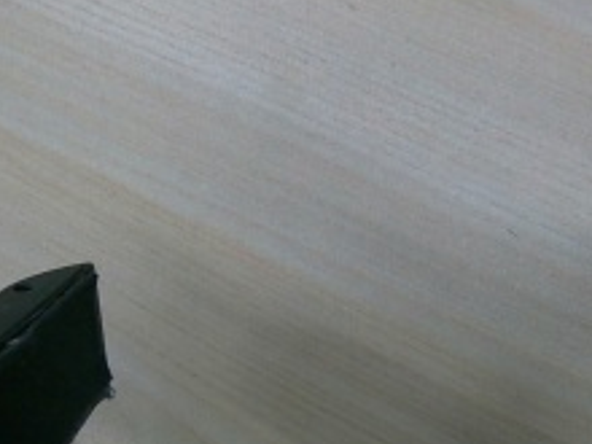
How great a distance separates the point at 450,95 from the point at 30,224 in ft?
0.331

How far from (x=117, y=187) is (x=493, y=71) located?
92 mm

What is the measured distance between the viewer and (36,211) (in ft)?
0.452

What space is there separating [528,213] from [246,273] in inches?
2.53

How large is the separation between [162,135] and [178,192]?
14 millimetres

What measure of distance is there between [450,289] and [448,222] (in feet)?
0.049

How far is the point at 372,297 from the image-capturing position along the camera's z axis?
0.415 ft

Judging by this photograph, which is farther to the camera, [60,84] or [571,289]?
[60,84]

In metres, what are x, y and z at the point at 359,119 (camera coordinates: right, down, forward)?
(0.015, -0.024, 0.136)

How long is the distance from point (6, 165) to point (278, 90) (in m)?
0.066

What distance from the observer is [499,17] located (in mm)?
139

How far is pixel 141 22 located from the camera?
0.147m

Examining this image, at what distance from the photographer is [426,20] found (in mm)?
141

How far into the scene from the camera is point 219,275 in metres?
0.131

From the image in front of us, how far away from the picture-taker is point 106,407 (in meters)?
0.126

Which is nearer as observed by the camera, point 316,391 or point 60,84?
point 316,391

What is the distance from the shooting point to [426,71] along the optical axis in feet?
0.451

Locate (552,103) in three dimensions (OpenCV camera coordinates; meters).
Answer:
(0.060, -0.027, 0.133)

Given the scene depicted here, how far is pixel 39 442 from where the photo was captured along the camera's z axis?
0.074m

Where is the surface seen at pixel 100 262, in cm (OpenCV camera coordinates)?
(-4.3, 0.9, 13.4)
